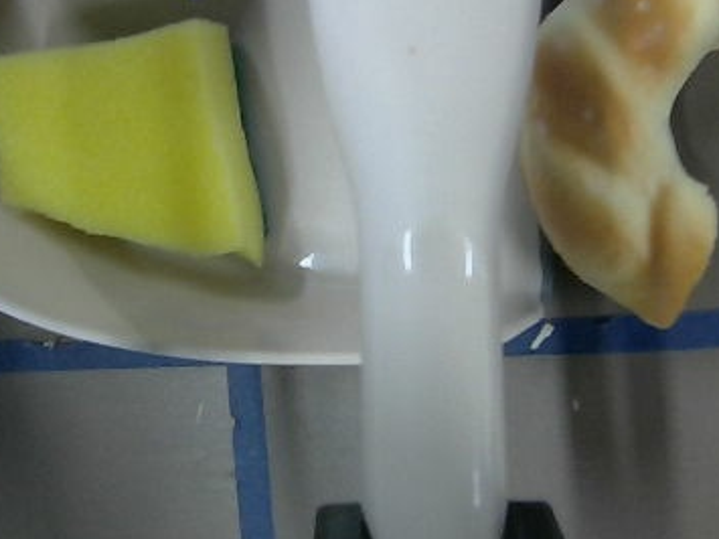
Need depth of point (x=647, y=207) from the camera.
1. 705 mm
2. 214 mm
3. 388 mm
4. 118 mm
2. 214 mm
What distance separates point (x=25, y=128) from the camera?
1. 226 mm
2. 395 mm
1. 226 mm
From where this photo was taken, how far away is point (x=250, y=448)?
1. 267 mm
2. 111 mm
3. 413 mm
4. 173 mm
1. 267 mm
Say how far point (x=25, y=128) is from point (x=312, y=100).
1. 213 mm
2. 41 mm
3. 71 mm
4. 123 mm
3. 71 mm
